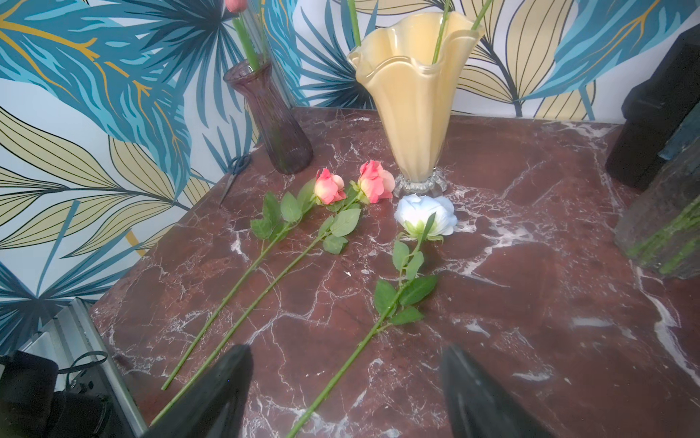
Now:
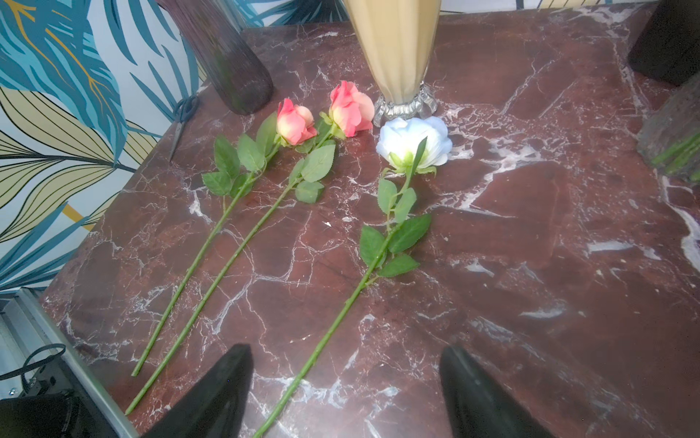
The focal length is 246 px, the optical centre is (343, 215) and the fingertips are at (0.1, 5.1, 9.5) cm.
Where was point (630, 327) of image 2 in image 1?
[610, 398]
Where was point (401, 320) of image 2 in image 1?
[406, 367]
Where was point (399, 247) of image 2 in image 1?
[408, 301]
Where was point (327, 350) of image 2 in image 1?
[338, 387]
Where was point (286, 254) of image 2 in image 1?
[310, 295]
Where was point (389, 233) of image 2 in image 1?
[401, 287]
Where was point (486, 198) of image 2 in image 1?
[486, 268]
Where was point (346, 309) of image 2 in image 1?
[358, 351]
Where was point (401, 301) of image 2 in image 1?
[408, 350]
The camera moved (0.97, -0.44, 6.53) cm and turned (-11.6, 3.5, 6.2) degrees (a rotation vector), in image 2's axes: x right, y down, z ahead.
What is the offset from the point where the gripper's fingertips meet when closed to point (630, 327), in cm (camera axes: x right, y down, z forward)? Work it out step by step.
In image 1: (610, 398)
Lens distortion: small
Without the rotation = (610, 398) rotated by (11.6, -3.5, -6.2) degrees = (568, 299)
Shift in x = 568 - 630 = -62 px
Pixels from centre = 568 - 343 = 225 px
Depth = (focal length × move right - pixels from centre × move ahead) / shift = (246 × 0.97 - 225 × 6.53) / (-62) = (238.62 - 1469.25) / (-62) = -1230.63 / (-62) = 19.8 cm
Right of the camera ≈ 23.1 cm
Down from the camera ≈ 8.4 cm
Offset = (right, down, depth) - fingertips = (23.1, 8.4, 19.8) - (0.1, 5.1, 9.5) = (23.0, 3.3, 10.3) cm
If I closed now, would that point be between the fingertips? no
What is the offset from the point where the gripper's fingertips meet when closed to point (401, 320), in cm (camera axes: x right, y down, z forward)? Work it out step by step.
In image 1: (406, 367)
Lens distortion: small, but non-square pixels can throw off triangulation
Estimated depth ≈ 25.7 cm
Right of the camera ≈ 6.1 cm
Down from the camera ≈ 10.2 cm
Offset = (right, down, depth) - fingertips = (6.1, 10.2, 25.7) - (0.1, 5.1, 9.5) = (6.0, 5.1, 16.2) cm
If I closed now, would that point be between the fingertips? no
